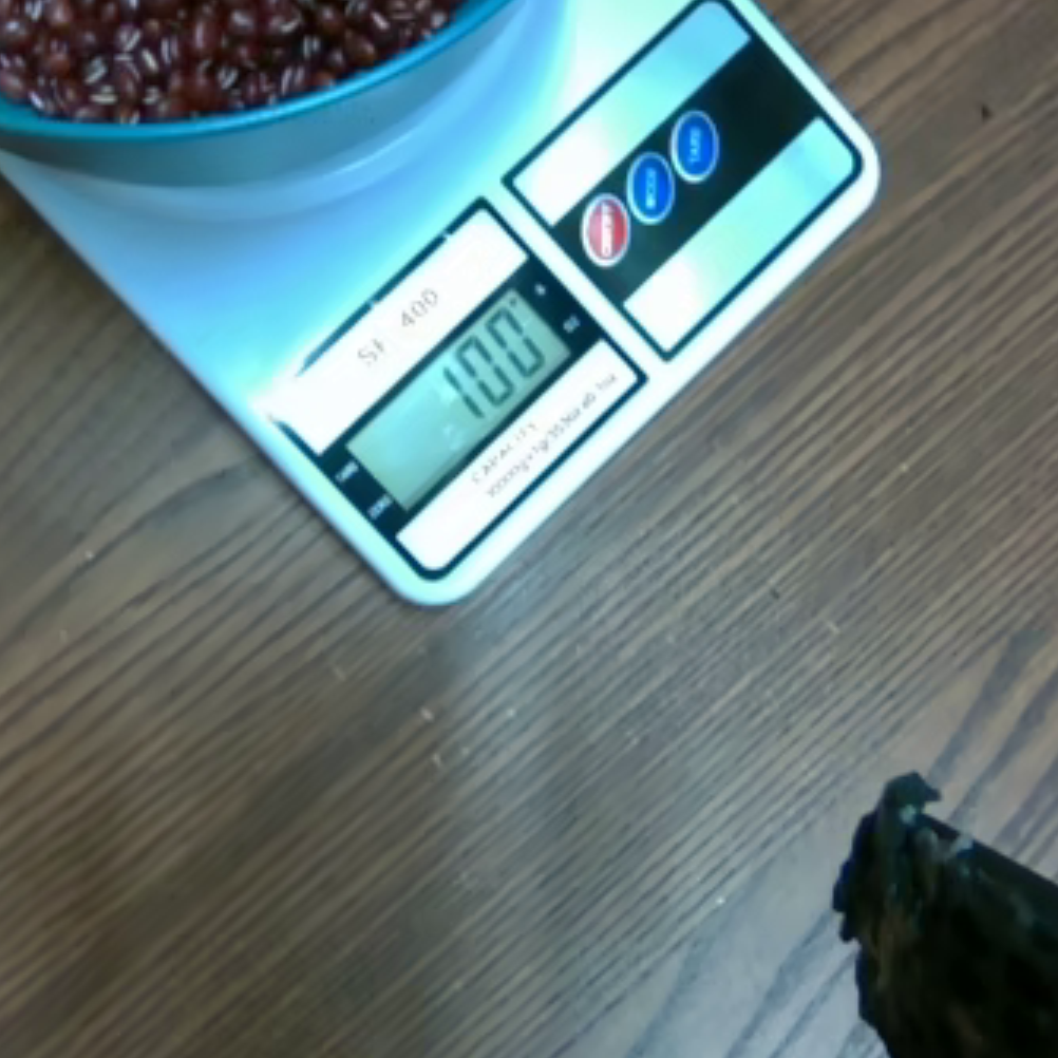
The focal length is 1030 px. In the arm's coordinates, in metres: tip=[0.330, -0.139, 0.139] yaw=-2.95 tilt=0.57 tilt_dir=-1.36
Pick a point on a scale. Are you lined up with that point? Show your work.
Scale: at (441, 305)
Going straight down, the gripper lands at: (378, 710)
Offset right in the picture ≈ 0.013 m
Offset up in the picture ≈ 0.089 m
Picture right, in the arm's axes = (cos(yaw), sin(yaw)) = (cos(-2.95), sin(-2.95)) = (-0.982, -0.190)
Picture up, in the arm's axes = (-sin(yaw), cos(yaw)) = (0.190, -0.982)
Move = offset right · picture right + offset up · picture up = 0.013 · (-0.982, -0.190) + 0.089 · (0.190, -0.982) = (0.004, -0.090) m
Goal = tip + move = (0.330, -0.139) + (0.004, -0.090) = (0.334, -0.229) m
Length of the move = √(0.004² + (-0.090)²) = 0.090 m
Lined up (within 0.02 m)? 0.090 ≥ 0.02, so no
